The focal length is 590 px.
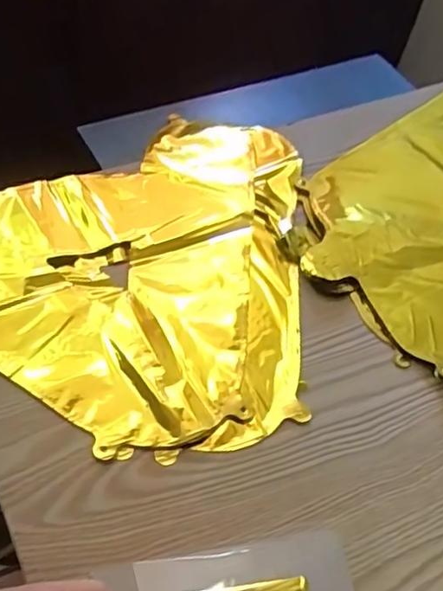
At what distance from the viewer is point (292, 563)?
0.361m

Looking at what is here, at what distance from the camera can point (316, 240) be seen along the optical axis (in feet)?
1.843

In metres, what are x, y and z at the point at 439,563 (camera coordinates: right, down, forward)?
(0.144, 0.181, 0.380)

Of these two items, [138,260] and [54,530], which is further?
[138,260]

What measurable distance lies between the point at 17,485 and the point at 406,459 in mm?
279

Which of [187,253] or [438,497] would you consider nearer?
[438,497]

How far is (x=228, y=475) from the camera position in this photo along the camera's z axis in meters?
0.400

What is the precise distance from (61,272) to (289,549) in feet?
0.945

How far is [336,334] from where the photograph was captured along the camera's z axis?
49.9 centimetres

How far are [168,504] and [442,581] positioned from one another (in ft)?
0.614

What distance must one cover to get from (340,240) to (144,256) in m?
0.178

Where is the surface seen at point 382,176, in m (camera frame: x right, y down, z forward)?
(0.158, -0.111, 0.638)

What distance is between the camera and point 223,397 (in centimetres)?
43.7

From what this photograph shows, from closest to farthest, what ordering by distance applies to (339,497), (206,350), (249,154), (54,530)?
(54,530), (339,497), (206,350), (249,154)

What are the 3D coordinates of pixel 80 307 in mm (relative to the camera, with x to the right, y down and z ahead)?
(-116, 13, 472)

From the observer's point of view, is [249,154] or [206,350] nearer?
[206,350]

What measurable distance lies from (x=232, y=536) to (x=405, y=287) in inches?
10.92

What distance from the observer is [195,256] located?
0.533 m

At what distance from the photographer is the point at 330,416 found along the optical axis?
443 millimetres

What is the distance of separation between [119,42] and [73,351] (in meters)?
0.781

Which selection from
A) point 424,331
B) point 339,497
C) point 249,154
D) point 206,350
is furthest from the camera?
point 249,154

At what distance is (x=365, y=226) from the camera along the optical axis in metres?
0.580

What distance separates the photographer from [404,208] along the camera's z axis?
2.004 feet
